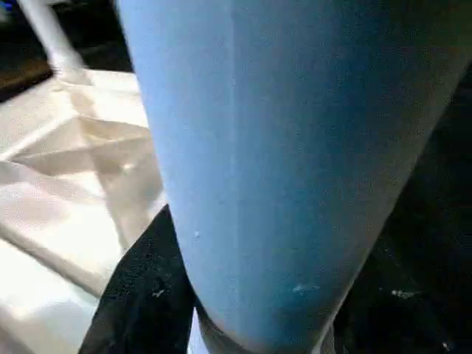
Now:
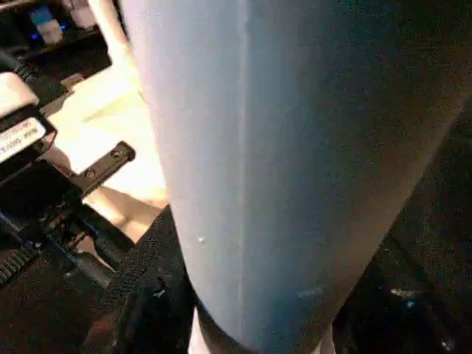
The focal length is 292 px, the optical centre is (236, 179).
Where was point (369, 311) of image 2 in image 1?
on the gripper
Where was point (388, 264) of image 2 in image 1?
on the gripper
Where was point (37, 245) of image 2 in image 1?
out of view
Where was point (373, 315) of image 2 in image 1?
on the gripper
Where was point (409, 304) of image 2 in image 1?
on the gripper
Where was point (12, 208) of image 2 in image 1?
out of view
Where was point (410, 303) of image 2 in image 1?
on the gripper
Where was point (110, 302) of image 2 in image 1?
on the gripper
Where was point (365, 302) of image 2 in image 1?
on the gripper
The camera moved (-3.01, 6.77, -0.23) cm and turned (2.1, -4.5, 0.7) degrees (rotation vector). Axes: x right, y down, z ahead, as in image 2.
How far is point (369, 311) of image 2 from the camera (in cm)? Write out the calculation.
In image 1: it moves with the camera, so can't triangulate
Estimated depth ≈ 7.1 cm
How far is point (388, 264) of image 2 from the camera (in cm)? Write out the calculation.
In image 1: it moves with the camera, so can't triangulate
Estimated depth ≈ 7.4 cm
